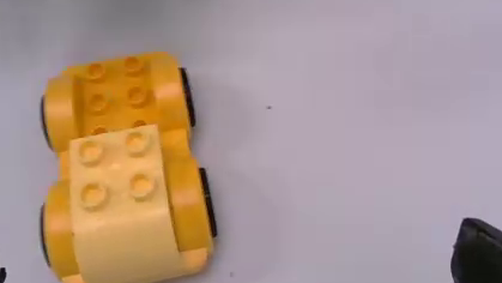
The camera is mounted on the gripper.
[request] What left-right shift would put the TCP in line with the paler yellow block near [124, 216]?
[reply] I'd say 1.3 in to the left.
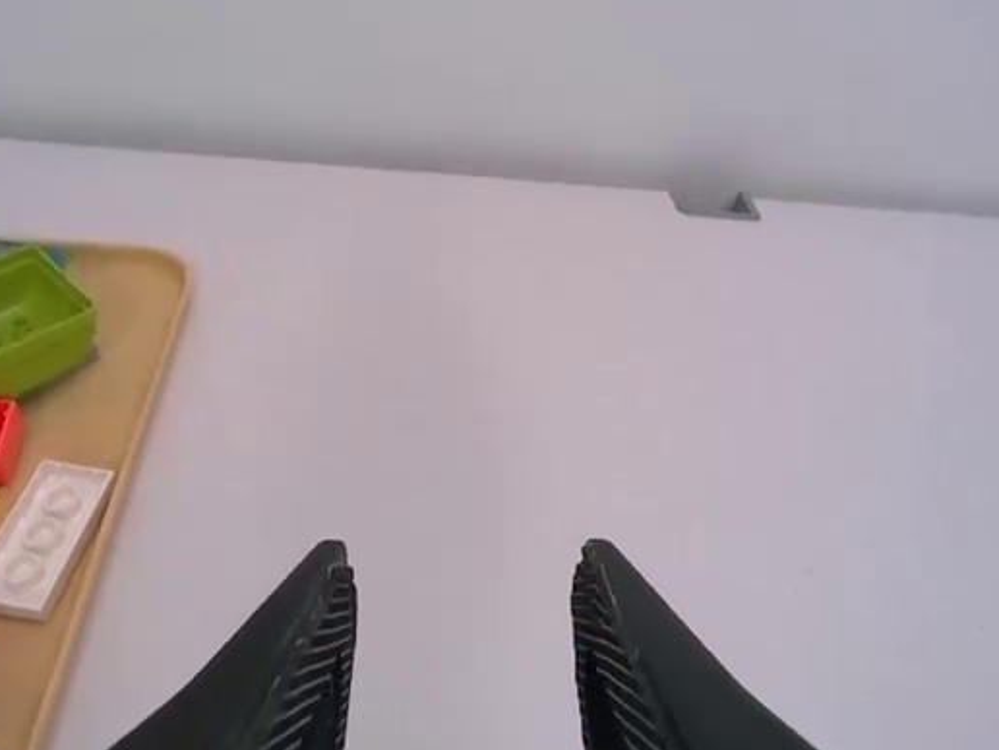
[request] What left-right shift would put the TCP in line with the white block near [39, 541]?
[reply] I'd say 6.8 in to the left.
